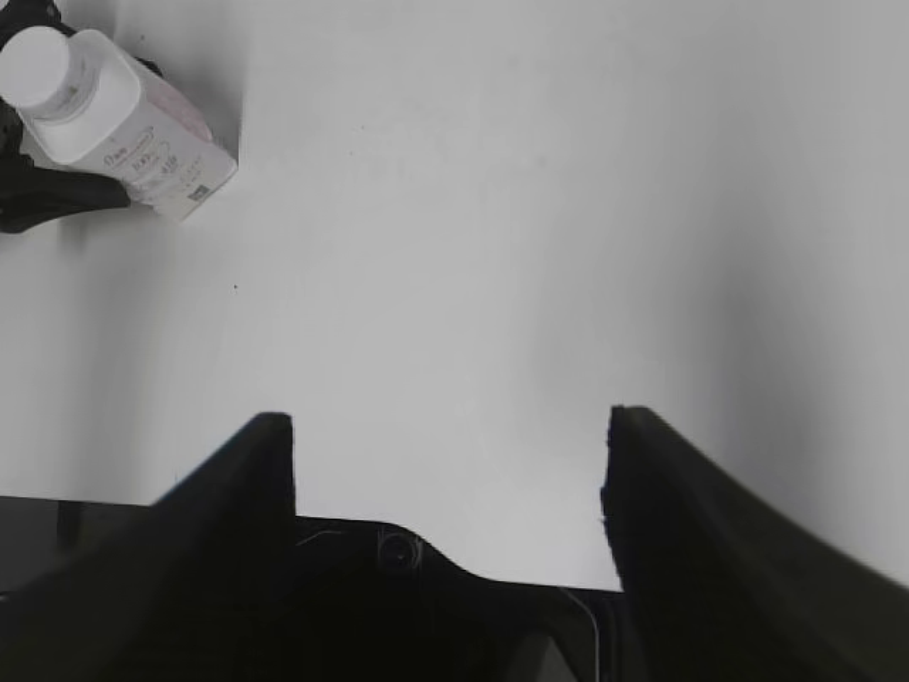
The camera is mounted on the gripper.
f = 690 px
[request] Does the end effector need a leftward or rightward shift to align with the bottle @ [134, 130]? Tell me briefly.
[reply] The bottle @ [134, 130] is positioned to the gripper's left.
